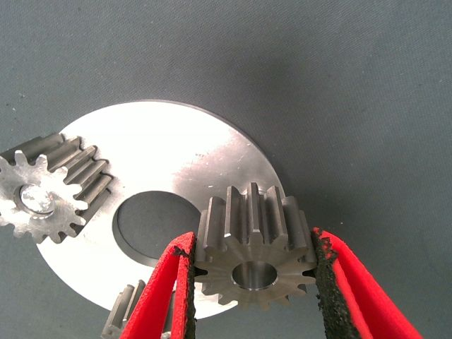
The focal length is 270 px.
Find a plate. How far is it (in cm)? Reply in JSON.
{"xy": [176, 155], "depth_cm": 12.9}
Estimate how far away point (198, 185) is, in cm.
13.5
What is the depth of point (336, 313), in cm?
7.0
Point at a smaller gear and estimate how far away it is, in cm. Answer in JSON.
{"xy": [254, 257], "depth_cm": 8.4}
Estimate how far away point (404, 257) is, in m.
0.164
